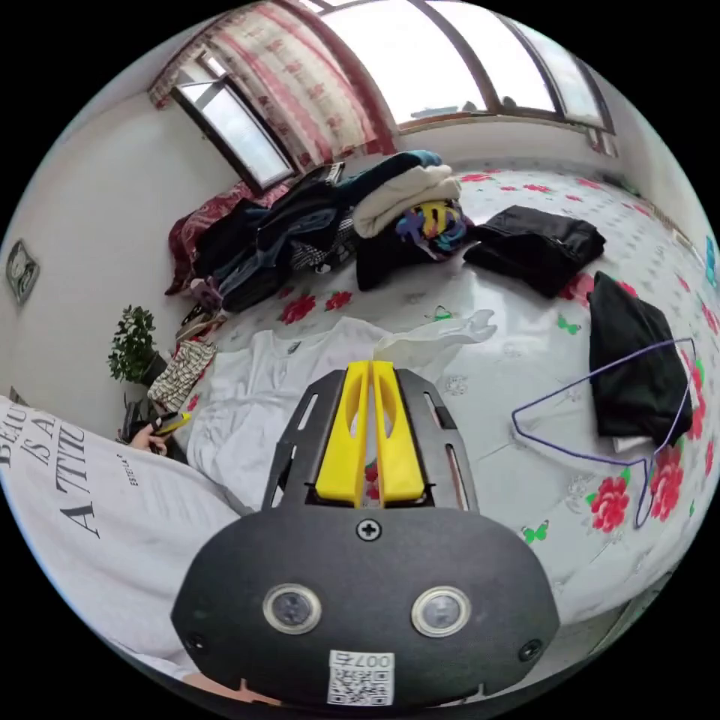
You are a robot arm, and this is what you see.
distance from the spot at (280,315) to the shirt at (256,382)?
roughly 9.5 in

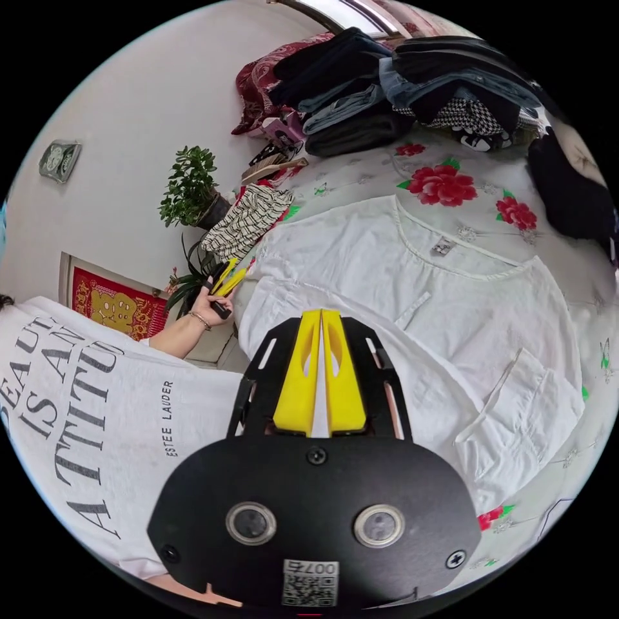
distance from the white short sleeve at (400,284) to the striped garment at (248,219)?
roughly 19.9 in

